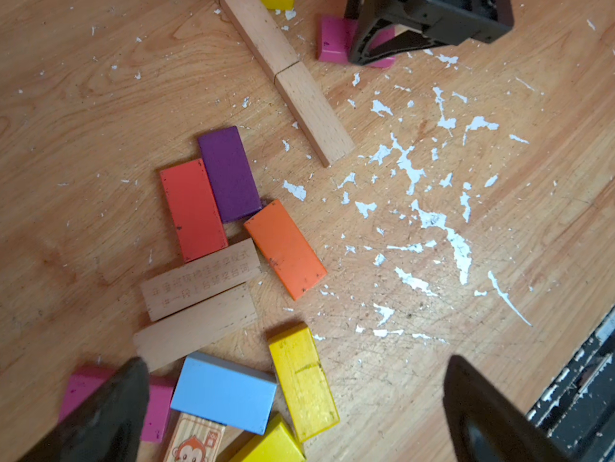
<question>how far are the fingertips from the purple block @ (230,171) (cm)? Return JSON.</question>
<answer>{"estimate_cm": 15}</answer>
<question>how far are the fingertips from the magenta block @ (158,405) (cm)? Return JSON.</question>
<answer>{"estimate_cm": 15}</answer>
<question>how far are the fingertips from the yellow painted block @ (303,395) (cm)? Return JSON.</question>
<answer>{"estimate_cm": 13}</answer>
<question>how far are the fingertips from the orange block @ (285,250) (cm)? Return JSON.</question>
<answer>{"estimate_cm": 13}</answer>
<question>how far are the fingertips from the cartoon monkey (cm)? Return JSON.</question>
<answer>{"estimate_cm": 15}</answer>
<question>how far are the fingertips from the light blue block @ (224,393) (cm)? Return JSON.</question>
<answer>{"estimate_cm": 13}</answer>
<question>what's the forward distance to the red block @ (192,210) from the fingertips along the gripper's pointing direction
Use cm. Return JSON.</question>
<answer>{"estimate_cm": 13}</answer>
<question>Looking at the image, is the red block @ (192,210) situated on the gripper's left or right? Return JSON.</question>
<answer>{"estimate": "left"}</answer>
